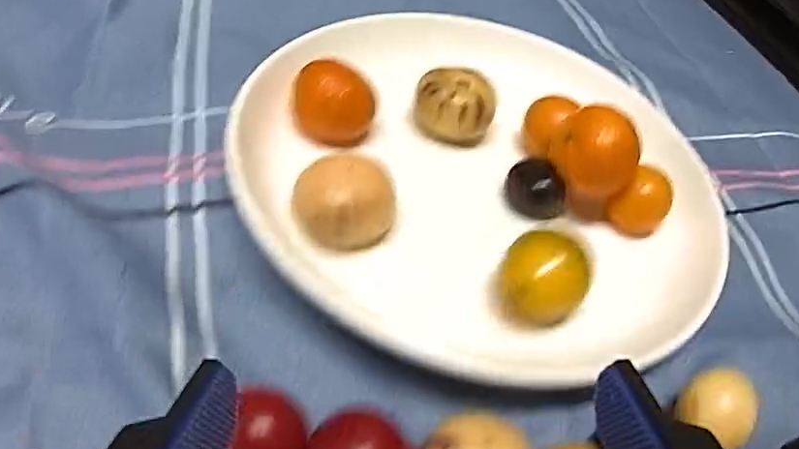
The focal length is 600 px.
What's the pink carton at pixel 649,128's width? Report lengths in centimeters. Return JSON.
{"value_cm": null}
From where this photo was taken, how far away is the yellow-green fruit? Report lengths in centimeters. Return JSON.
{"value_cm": 23.4}
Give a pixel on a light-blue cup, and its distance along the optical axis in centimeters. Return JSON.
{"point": null, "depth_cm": null}
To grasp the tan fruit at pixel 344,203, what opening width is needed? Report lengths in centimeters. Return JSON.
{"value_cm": 4.3}
